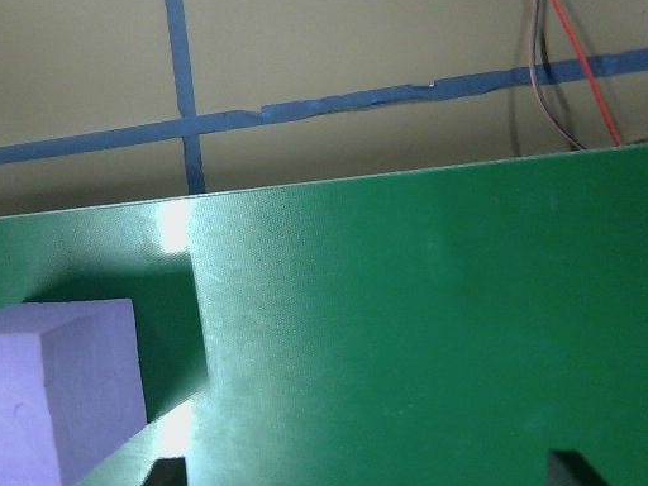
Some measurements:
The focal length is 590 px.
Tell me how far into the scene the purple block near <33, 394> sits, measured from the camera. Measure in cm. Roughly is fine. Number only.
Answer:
21
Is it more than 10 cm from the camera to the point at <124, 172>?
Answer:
Yes.
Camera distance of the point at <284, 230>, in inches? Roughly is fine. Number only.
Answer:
9
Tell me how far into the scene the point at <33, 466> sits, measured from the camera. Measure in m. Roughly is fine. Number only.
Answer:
0.21
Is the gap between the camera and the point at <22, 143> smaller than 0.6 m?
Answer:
Yes.
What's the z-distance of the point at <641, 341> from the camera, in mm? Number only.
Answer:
213
